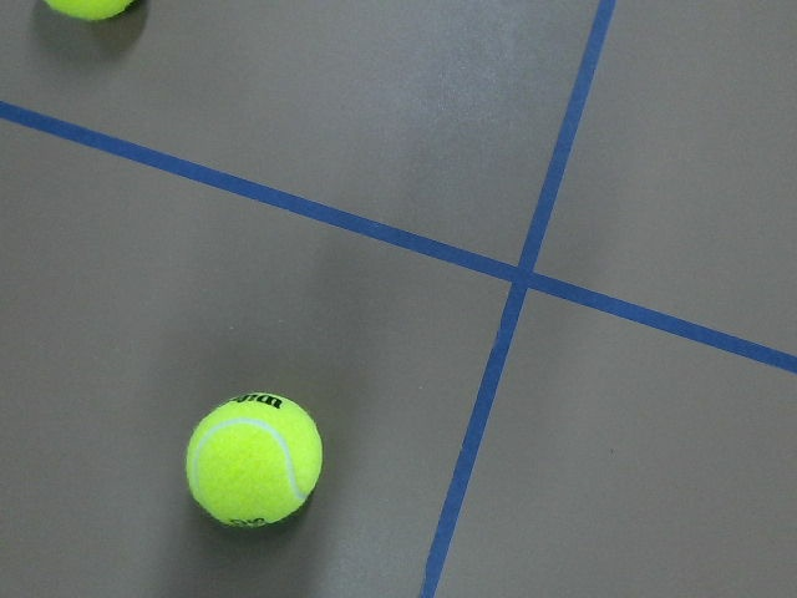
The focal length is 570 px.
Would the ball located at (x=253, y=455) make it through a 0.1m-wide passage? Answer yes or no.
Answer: Yes.
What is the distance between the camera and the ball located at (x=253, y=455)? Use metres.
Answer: That's 0.279m.
